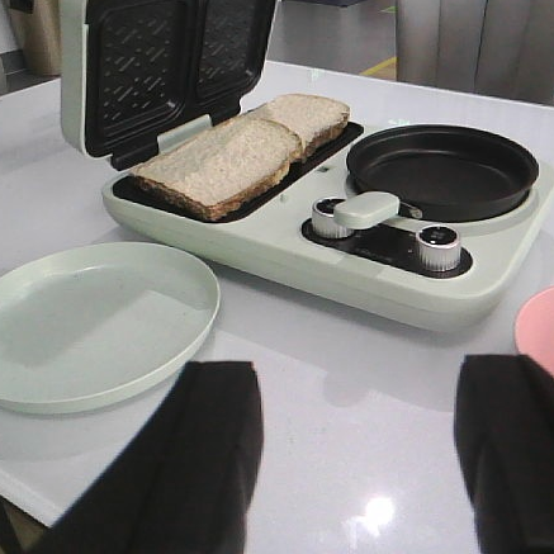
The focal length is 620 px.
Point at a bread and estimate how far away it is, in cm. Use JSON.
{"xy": [236, 160], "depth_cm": 54.6}
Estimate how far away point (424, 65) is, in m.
1.774
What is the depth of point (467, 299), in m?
0.408
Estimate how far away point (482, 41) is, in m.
1.778
